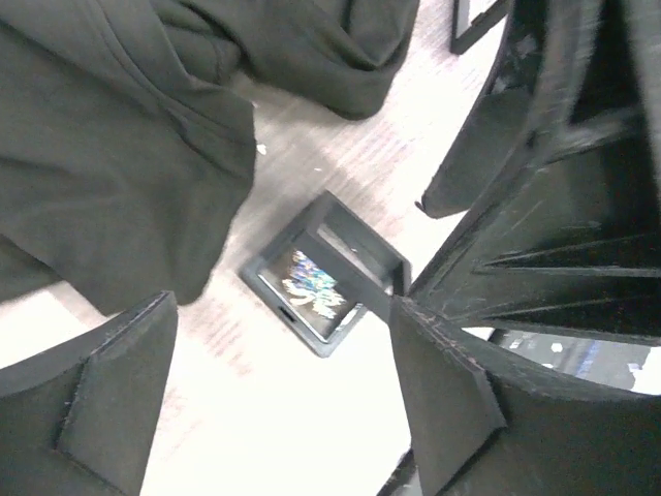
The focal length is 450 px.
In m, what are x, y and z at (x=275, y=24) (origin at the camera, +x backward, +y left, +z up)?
(-0.225, 0.028, 0.114)

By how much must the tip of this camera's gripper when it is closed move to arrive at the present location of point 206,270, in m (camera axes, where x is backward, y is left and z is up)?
(-0.072, 0.046, 0.008)

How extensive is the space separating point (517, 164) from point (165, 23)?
0.548 feet

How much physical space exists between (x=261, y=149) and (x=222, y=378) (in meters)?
0.14

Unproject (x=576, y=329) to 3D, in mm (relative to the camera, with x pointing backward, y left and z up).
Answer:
(-140, -73, -24)

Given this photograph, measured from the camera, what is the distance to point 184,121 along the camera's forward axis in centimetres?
19.6

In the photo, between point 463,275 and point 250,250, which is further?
point 250,250

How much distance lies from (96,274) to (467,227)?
0.517 ft

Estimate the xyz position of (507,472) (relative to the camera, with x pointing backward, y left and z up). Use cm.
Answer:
(-7.3, -2.8, -3.6)

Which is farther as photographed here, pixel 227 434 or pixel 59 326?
pixel 227 434

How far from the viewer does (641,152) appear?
0.371 feet

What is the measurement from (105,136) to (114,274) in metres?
0.06

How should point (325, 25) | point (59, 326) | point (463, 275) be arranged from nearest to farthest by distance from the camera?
point (463, 275), point (59, 326), point (325, 25)

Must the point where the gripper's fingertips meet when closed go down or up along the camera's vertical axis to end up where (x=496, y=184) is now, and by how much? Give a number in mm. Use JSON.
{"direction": "up", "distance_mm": 37}

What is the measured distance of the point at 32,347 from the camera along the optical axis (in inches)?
8.01

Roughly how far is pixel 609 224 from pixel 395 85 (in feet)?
0.73

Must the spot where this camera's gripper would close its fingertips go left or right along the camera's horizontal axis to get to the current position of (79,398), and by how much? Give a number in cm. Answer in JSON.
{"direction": "left", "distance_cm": 2.9}

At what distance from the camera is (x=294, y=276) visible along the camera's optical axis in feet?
0.86

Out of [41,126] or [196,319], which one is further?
[196,319]

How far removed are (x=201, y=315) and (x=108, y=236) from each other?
0.07 metres

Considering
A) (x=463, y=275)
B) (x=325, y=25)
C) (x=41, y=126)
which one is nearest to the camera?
(x=463, y=275)

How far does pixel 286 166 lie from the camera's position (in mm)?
275

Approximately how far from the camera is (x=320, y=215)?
9.28 inches

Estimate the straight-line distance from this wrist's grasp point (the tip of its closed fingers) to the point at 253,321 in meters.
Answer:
0.11

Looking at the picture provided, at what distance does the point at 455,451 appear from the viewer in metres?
0.09

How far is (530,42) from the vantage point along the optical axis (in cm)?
17.3

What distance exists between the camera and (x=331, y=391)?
0.26 metres
